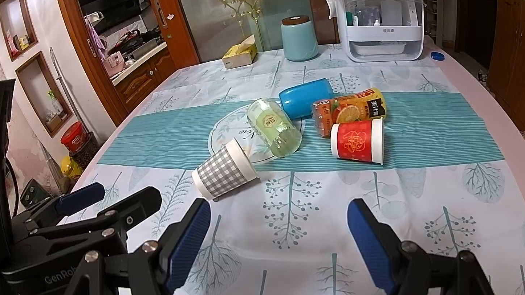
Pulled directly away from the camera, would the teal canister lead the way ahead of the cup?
Yes
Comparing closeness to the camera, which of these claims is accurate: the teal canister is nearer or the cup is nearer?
The cup is nearer
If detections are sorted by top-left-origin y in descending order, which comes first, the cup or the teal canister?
The cup
